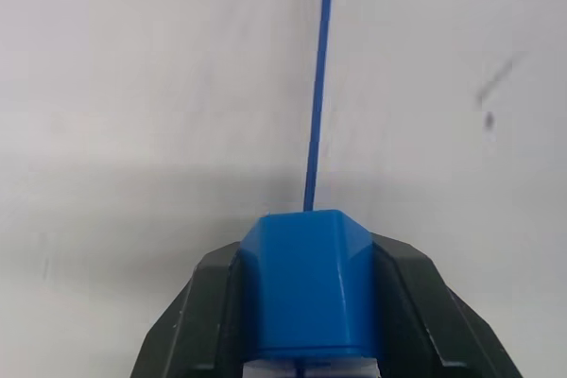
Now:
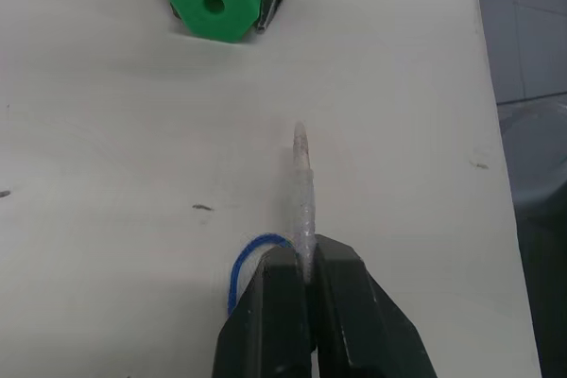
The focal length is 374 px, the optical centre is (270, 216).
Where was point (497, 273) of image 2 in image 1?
out of view
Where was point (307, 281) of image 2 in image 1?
on the gripper
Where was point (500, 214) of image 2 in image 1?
out of view
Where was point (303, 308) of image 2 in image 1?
on the gripper
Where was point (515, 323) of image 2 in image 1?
out of view
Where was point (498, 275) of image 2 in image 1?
out of view
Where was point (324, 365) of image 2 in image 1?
on the gripper
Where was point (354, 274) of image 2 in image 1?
on the gripper
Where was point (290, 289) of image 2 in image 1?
on the gripper
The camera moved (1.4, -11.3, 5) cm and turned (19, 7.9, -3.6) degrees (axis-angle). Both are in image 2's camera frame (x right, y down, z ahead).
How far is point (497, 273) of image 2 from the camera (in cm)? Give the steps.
Same point in image 1: out of view, so can't triangulate
Depth by eye ≈ 10.7 cm
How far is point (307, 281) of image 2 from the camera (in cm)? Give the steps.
Same point in image 1: it moves with the camera, so can't triangulate
Depth by eye ≈ 8.2 cm
